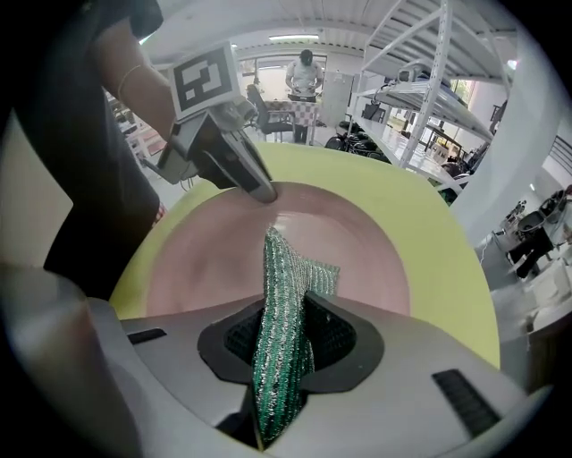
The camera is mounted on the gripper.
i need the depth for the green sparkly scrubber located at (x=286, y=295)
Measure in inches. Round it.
Approx. 3 in
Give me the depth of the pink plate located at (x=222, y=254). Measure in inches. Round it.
Approx. 6 in
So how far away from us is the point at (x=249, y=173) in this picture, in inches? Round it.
Approx. 6 in
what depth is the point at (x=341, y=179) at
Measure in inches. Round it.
Approx. 11 in
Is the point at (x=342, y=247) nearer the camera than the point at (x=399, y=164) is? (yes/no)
Yes
